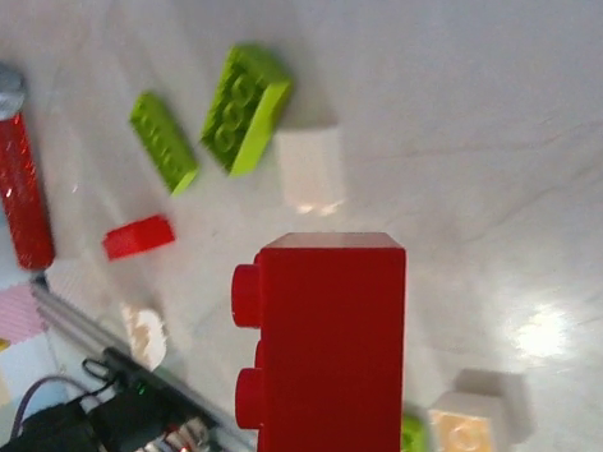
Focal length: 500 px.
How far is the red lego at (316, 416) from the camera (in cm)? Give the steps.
Actual size ≈ 2.5 cm
Edges: (238, 416), (400, 416)
Size in pixels = 400 − 238 = 162 px
Depth = focal length × actual size ÷ size in pixels = 500 × 2.5 ÷ 162 = 7.7 cm
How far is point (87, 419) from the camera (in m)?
0.469
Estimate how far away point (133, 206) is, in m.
0.424
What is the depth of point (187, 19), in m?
0.294
